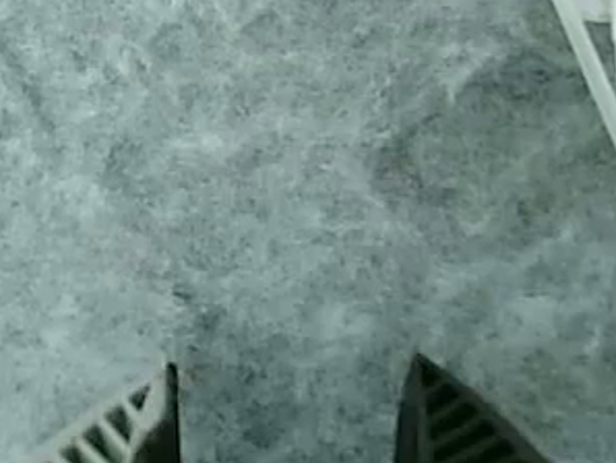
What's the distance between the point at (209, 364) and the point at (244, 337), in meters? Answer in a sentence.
From the point at (209, 364) to the point at (244, 337) it is 0.007 m.
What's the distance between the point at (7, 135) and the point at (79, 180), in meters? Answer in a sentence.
From the point at (7, 135) to the point at (79, 180) it is 0.014 m.
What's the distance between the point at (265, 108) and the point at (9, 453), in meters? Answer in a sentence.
From the point at (265, 108) to the point at (9, 453) it is 0.068 m.
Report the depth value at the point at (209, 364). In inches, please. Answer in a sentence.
The camera sees the point at (209, 364) at a depth of 5.6 in.
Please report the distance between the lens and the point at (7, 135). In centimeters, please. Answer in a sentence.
The estimated depth of the point at (7, 135) from the camera is 15.2 cm.
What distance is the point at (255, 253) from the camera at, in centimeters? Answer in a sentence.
The distance between the lens and the point at (255, 253) is 14.7 cm.
